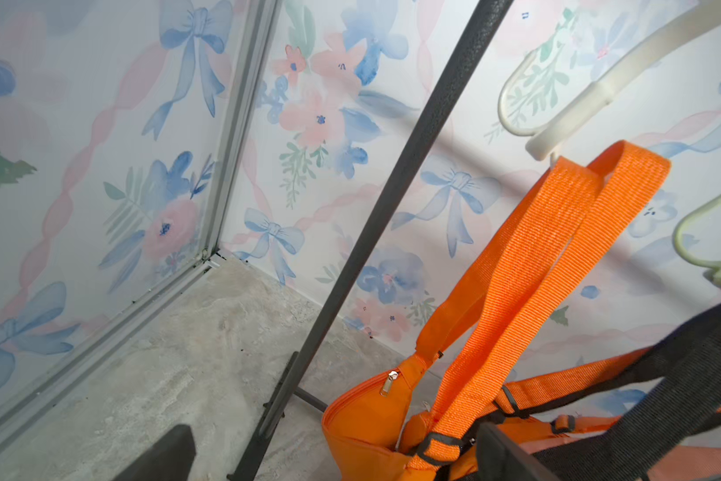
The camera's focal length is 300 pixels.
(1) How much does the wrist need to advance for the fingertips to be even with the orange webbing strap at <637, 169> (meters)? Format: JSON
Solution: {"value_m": 0.111}
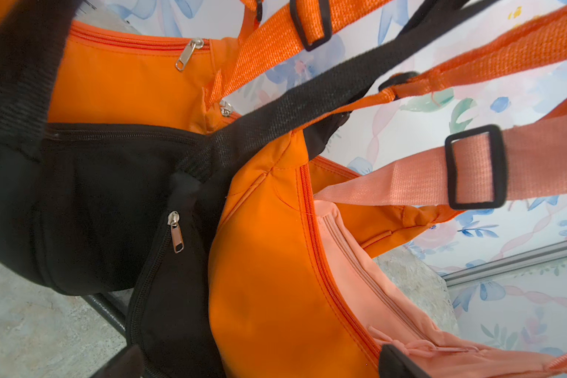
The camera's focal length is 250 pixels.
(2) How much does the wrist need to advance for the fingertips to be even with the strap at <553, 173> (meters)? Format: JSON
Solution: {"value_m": 0.071}
